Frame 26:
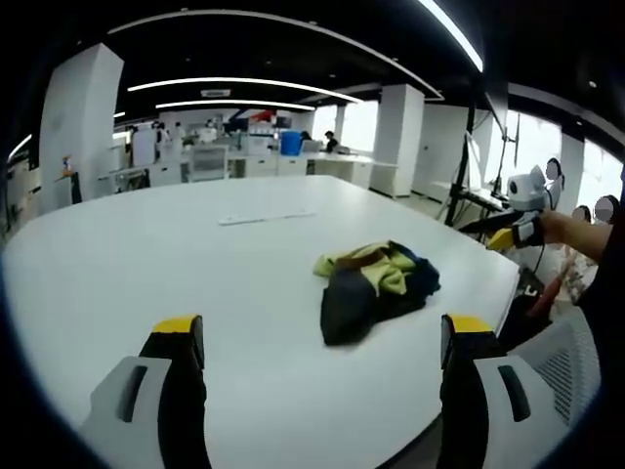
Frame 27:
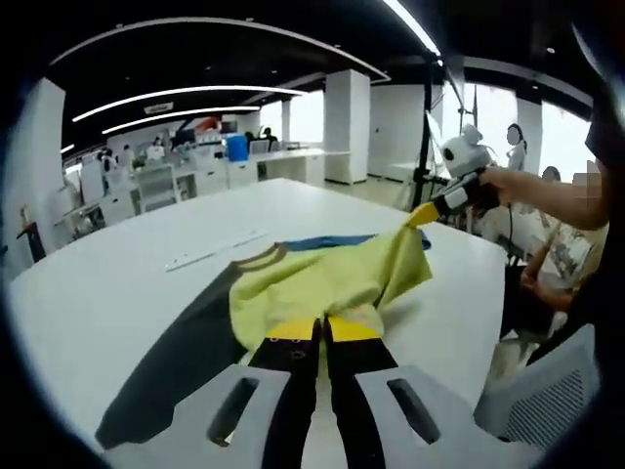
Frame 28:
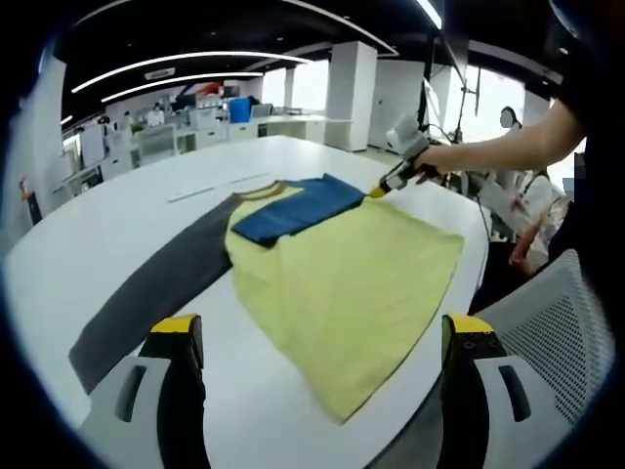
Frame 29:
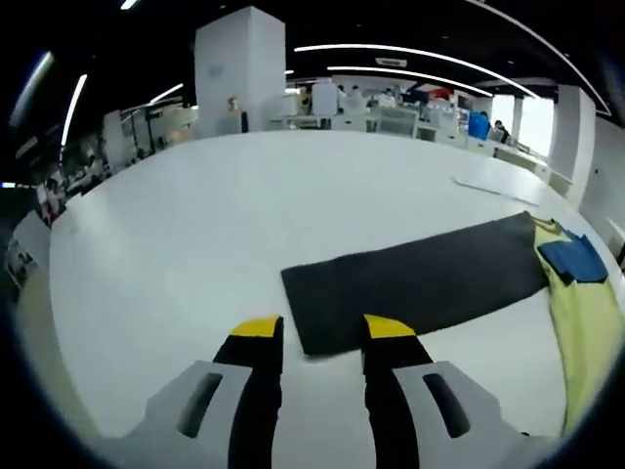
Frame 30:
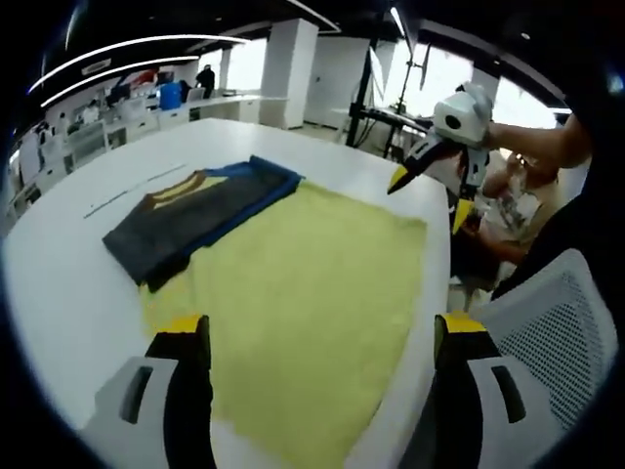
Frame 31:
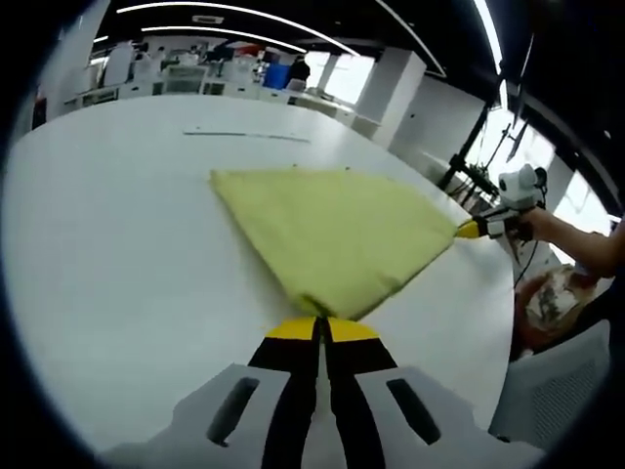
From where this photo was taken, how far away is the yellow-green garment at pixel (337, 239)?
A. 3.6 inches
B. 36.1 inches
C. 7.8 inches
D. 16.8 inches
C. 7.8 inches

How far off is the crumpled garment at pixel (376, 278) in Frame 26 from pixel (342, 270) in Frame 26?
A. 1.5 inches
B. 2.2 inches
B. 2.2 inches

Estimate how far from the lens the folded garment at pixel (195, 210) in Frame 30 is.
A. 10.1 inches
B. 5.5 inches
A. 10.1 inches

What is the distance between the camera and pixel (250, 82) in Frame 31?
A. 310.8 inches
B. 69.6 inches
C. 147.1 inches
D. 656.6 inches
B. 69.6 inches

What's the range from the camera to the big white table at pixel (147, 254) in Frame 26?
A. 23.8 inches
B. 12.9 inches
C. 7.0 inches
B. 12.9 inches

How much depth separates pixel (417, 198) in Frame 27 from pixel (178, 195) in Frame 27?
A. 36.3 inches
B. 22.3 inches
A. 36.3 inches

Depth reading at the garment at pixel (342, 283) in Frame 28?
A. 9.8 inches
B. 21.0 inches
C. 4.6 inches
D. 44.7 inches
A. 9.8 inches

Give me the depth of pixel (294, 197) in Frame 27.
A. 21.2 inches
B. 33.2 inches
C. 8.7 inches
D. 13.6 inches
B. 33.2 inches

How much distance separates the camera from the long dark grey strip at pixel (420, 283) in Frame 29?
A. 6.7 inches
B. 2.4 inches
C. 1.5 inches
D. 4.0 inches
A. 6.7 inches

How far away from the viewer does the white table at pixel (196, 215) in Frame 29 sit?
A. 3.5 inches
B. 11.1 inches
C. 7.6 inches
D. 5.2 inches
B. 11.1 inches

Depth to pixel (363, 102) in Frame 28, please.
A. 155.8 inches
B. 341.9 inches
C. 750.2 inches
A. 155.8 inches

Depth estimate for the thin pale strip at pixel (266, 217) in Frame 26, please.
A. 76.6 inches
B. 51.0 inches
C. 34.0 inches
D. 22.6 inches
D. 22.6 inches

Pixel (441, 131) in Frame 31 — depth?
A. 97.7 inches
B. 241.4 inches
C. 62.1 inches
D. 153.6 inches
D. 153.6 inches

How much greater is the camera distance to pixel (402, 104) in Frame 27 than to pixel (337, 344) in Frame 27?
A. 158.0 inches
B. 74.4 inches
A. 158.0 inches

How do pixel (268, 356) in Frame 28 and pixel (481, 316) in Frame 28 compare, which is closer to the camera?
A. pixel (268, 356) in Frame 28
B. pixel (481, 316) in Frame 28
A. pixel (268, 356) in Frame 28

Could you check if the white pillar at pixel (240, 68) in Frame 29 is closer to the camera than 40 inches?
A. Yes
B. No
B. No

